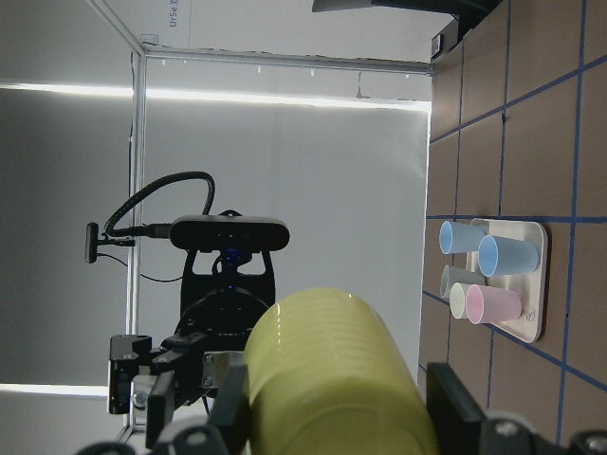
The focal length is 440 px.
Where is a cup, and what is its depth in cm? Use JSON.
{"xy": [489, 303], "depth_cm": 82.4}
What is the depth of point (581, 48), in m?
0.697
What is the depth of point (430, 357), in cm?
134.2
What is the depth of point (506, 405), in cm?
88.3
